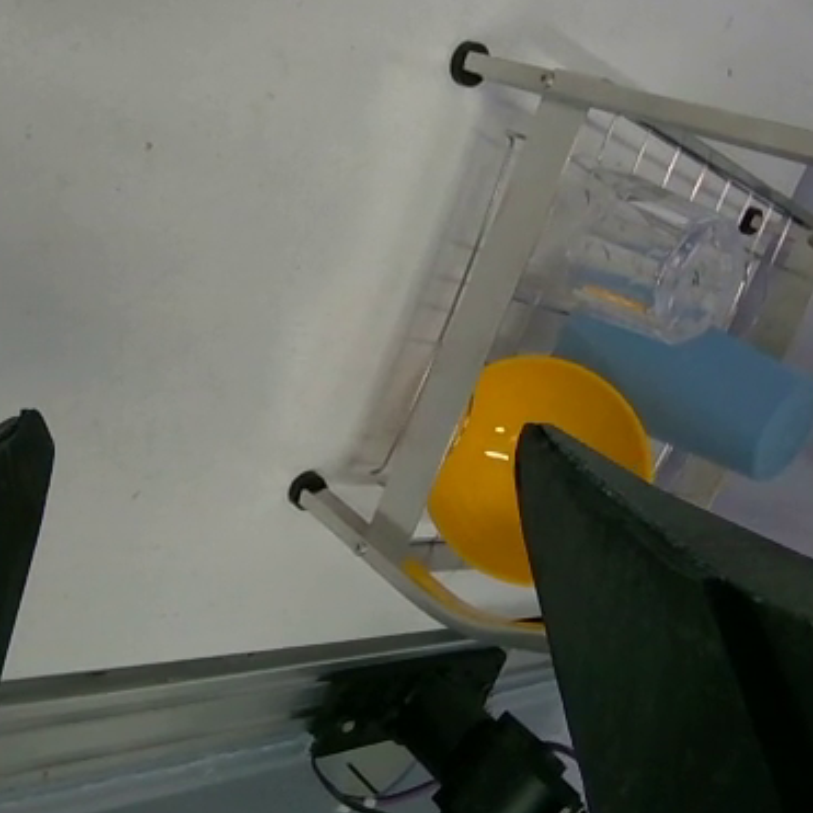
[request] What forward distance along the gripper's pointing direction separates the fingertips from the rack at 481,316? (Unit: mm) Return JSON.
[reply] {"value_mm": 212}
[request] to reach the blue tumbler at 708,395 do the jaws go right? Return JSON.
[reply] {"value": true}
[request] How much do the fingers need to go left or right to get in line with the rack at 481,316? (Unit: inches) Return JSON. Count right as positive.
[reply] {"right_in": 3.5}
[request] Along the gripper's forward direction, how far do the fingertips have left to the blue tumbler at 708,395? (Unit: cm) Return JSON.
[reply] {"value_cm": 18.9}
